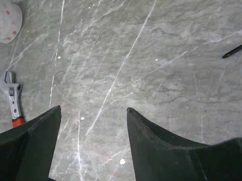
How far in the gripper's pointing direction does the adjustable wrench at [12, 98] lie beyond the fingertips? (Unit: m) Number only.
0.153

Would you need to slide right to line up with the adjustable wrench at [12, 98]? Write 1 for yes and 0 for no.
0

